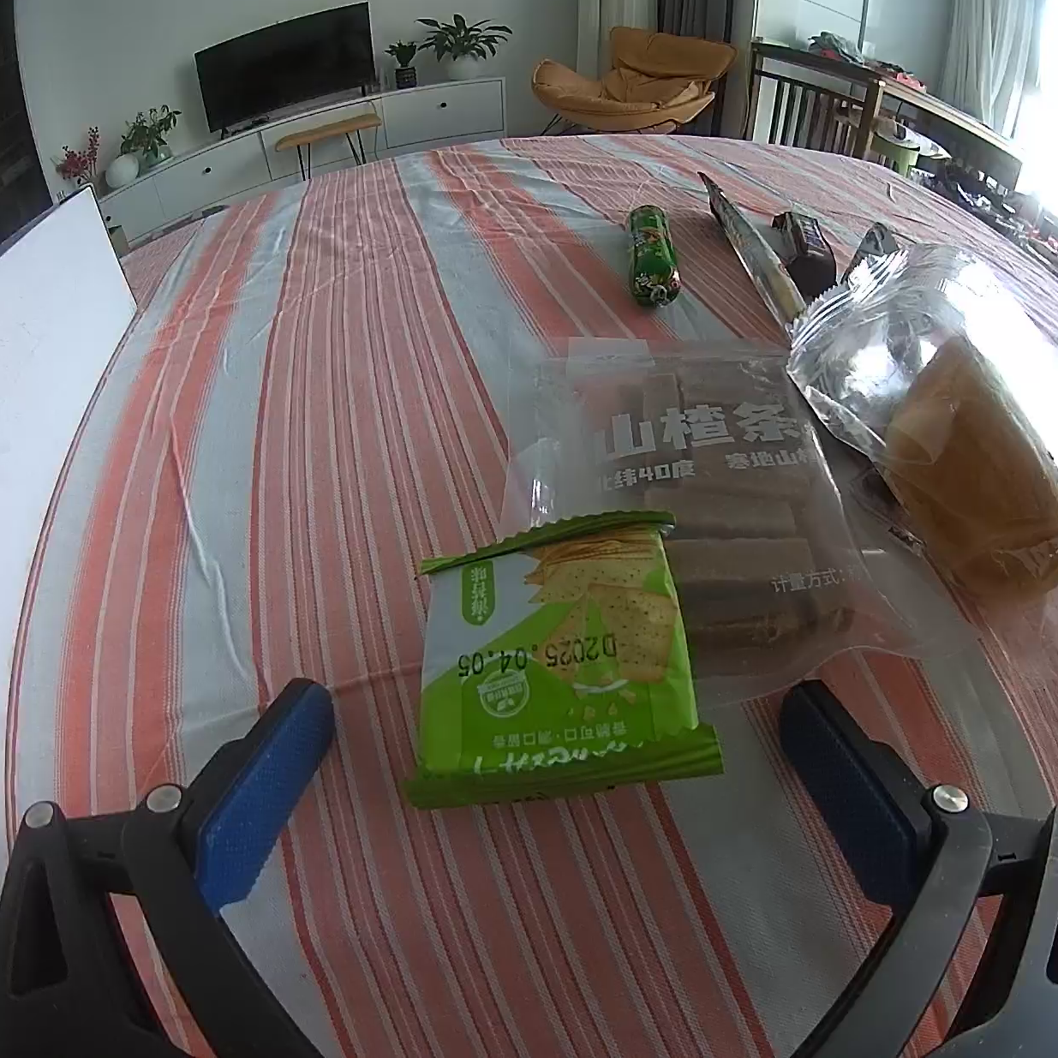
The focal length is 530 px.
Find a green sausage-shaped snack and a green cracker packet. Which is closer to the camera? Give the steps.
Green sausage-shaped snack: pixel (654, 274), depth ~ 20.5 cm
Green cracker packet: pixel (558, 684), depth ~ 9.4 cm
Depths: 9.4 < 20.5
Closer: green cracker packet
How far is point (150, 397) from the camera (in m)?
0.19
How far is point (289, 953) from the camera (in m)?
0.08
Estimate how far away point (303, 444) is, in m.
0.17
